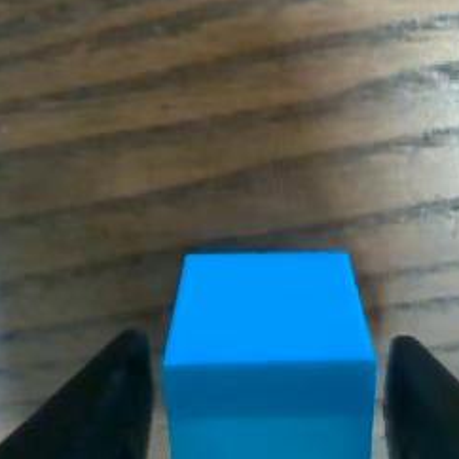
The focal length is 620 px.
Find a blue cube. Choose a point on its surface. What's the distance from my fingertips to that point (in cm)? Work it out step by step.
Where the fingertips would meet: at (266, 368), depth ~ 9.9 cm
Blue cube: at (270, 368), depth ~ 7.3 cm
Ahead = object depth - fingertip depth = 7.3 - 9.9 = -2.6 cm
Right of the fingertips ~ 0.0 cm
Down from the fingertips ~ -0.8 cm
Straight-line distance = sqrt(ahead**2 + right**2 + down**2) = sqrt((-2.6)**2 + 0.0**2 + (-0.8)**2) = 2.7 cm
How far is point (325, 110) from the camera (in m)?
0.087
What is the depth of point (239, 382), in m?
0.073
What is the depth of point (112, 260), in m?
0.096
